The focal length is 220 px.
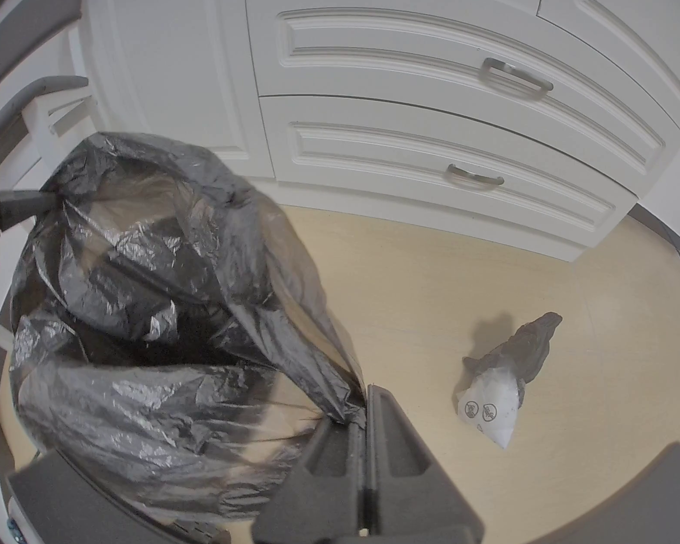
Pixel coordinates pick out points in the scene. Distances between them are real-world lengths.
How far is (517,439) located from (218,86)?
79.2 centimetres

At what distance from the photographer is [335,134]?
0.36 metres

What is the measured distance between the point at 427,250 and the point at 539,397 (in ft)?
1.20

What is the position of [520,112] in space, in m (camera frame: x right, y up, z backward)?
(0.266, 0.243, -0.228)

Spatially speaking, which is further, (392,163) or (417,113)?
(392,163)

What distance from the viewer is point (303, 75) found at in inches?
10.99

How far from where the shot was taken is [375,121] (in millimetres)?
321

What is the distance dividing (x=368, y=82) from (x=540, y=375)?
1.898 ft

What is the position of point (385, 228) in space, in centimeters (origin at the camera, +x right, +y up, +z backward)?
(10.3, 9.9, -49.4)

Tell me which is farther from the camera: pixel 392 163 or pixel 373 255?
pixel 373 255

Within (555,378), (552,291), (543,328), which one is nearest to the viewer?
(543,328)

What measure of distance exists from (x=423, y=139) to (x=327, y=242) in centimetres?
27.3

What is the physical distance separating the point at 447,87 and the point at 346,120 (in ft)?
0.55

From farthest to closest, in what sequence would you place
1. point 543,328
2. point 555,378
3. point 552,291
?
point 552,291 → point 555,378 → point 543,328

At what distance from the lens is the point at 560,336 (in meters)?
0.33

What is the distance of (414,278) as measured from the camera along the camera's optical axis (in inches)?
16.62

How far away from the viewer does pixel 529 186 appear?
0.32 meters

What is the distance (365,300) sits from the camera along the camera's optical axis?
40.0 cm

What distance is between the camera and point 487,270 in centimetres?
42.6

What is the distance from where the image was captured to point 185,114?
14.24 inches

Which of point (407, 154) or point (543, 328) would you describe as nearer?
point (543, 328)

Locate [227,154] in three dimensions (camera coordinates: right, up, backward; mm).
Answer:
(-252, 258, -438)
